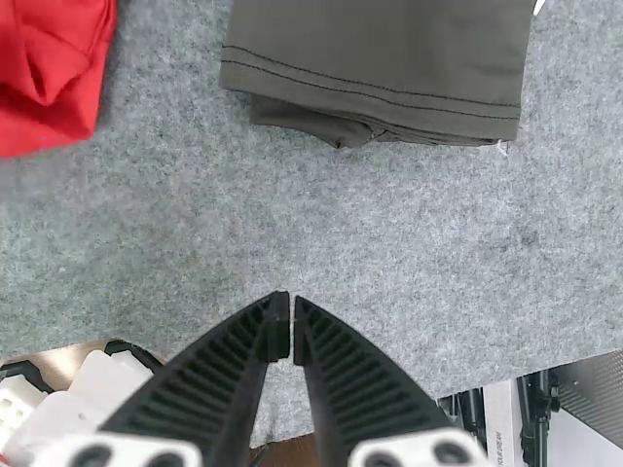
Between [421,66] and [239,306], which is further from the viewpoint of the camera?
[239,306]

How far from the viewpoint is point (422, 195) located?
0.27 metres

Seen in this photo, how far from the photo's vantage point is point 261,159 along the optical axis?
9.62 inches

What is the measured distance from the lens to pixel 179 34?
22.3 centimetres

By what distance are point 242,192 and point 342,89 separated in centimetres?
7.7

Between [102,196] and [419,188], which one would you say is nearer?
[102,196]

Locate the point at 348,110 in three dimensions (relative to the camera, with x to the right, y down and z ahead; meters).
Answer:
(0.014, -0.062, 0.218)

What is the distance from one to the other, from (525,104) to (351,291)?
0.520 ft

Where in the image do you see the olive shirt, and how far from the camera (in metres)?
(380,50), 0.224 metres

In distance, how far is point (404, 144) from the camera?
0.860 ft

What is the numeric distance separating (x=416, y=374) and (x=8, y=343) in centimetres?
24.2

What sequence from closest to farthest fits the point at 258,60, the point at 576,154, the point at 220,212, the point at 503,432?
the point at 258,60 → the point at 220,212 → the point at 576,154 → the point at 503,432

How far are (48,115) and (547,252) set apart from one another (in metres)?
0.30

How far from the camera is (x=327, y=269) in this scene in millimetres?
267

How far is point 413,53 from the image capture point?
0.23 metres

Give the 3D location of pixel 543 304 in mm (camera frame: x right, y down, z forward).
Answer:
(155, 49, 308)

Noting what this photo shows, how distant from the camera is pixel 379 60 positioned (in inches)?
8.86

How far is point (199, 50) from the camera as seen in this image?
8.91 inches
